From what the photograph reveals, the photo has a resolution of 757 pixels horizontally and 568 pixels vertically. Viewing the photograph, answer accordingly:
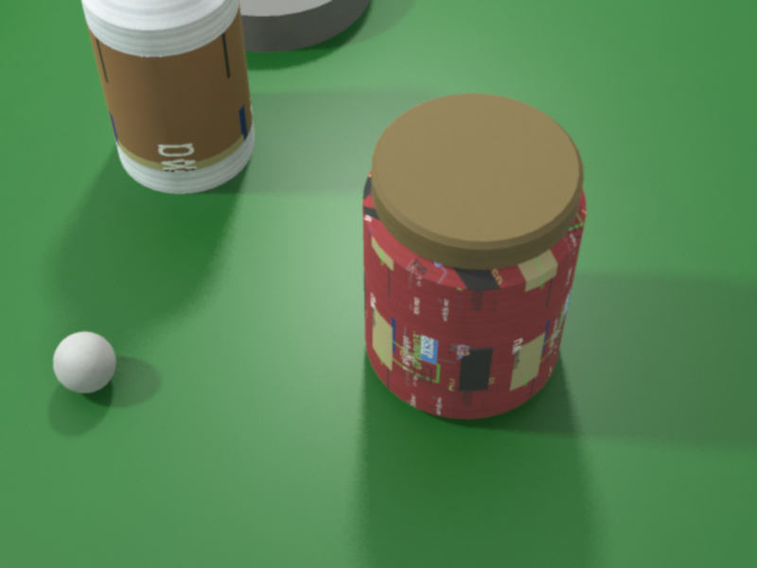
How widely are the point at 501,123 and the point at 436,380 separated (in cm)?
10.3

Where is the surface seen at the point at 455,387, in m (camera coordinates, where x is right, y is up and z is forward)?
(0.030, -0.041, 0.480)

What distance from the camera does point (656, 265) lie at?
21.81 inches

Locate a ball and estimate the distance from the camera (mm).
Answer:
(84, 362), 495 mm

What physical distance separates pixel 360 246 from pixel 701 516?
0.625 ft

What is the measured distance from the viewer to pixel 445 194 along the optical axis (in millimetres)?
430

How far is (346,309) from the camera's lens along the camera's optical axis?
1.770 ft

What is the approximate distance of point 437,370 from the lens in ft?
1.554

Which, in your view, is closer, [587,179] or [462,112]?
[462,112]

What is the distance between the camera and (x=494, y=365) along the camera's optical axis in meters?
0.469

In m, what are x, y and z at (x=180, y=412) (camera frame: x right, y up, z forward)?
(-0.082, -0.053, 0.507)

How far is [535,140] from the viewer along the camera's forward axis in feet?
1.463

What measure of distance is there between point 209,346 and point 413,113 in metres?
0.144

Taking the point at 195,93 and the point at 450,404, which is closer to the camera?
the point at 450,404

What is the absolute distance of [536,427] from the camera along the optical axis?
1.649 ft

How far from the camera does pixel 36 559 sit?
467mm

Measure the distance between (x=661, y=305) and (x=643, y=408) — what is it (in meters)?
0.055

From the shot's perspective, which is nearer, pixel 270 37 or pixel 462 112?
pixel 462 112
